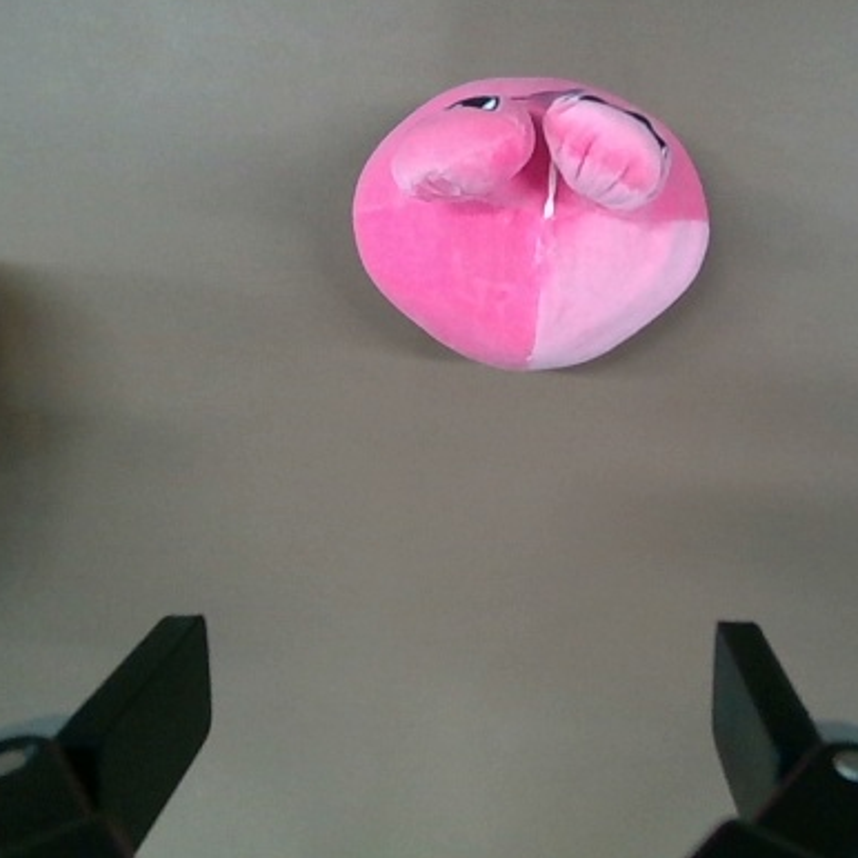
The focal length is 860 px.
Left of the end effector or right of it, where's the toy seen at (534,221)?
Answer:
right
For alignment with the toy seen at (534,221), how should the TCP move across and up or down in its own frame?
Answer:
right 1.6 centimetres, up 8.2 centimetres
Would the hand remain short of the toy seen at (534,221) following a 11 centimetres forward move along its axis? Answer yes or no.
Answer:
yes
